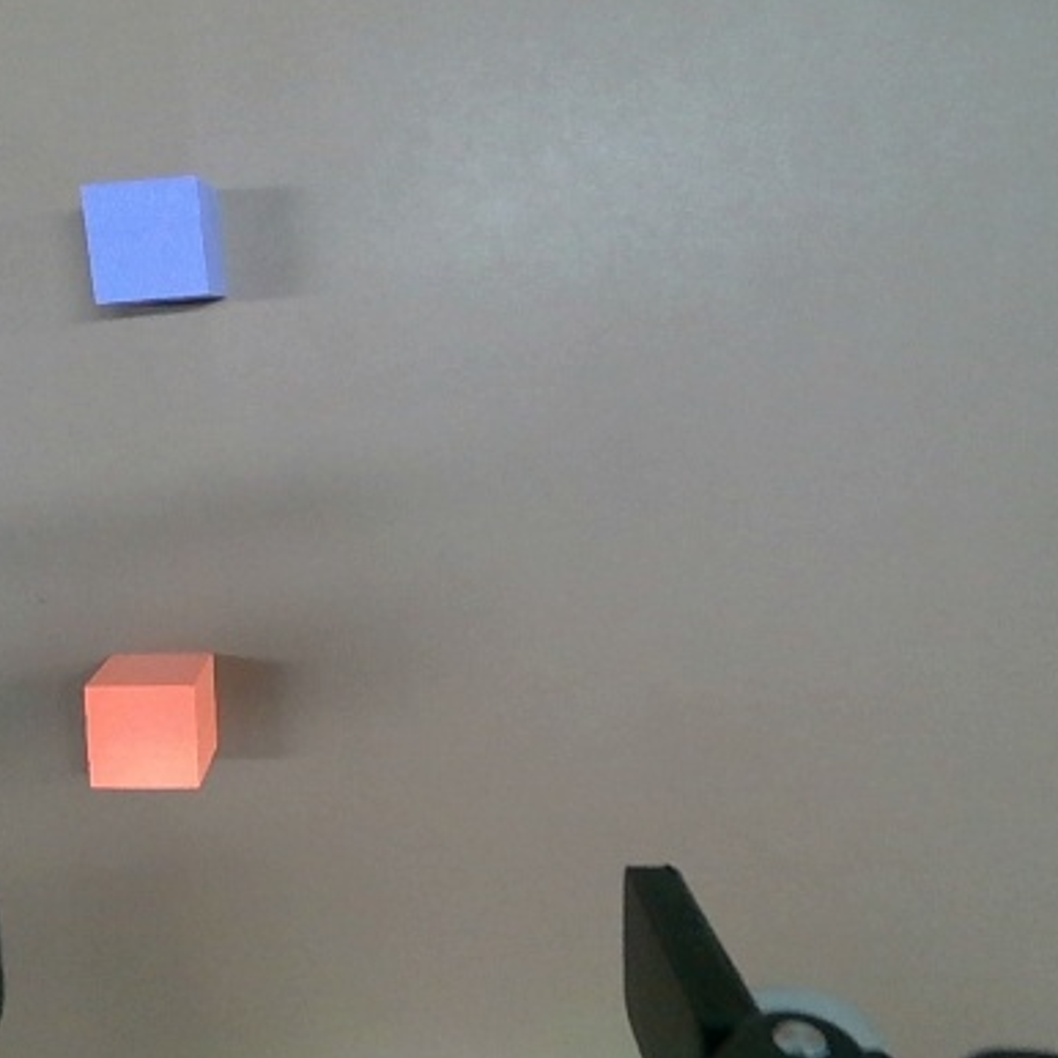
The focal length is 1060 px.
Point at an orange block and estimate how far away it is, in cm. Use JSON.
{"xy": [152, 722], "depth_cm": 58.4}
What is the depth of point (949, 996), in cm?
66.5
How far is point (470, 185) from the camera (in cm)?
58.3
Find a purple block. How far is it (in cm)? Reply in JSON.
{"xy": [152, 242], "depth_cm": 53.5}
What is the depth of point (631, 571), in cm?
62.1
